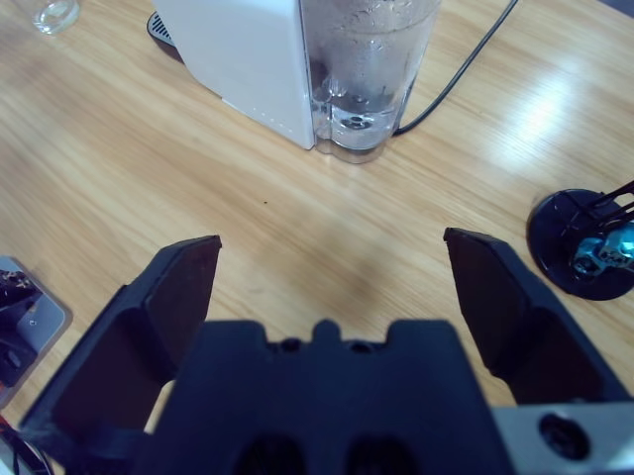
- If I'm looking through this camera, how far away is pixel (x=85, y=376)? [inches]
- 2.3 in
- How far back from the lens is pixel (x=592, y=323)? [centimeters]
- 26.1 cm
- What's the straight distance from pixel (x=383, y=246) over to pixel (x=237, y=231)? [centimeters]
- 14.7 cm
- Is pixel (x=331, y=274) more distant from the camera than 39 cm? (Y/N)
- N
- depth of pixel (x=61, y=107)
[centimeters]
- 34.7 cm
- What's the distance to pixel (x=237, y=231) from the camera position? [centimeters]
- 29.6 cm
